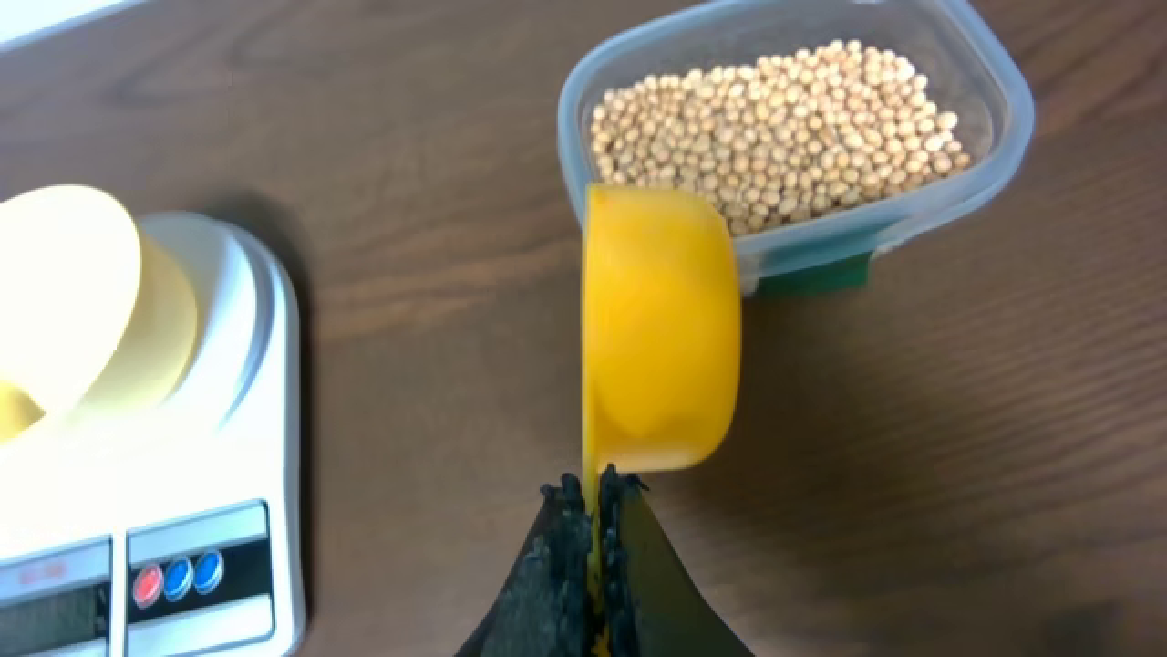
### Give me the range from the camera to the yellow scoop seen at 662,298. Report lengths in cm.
About 10.8 cm

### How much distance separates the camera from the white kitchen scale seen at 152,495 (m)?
About 0.258 m

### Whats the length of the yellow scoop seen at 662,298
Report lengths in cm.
About 5.6 cm

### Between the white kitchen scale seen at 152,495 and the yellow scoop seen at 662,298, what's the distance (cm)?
About 26.4 cm

